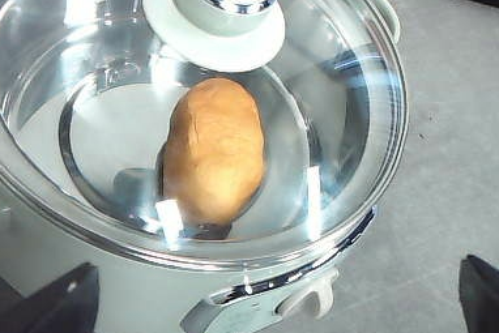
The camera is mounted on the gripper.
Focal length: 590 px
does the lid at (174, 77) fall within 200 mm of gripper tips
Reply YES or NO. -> NO
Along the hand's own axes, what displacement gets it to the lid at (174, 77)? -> left: 79 mm, down: 41 mm, forward: 312 mm
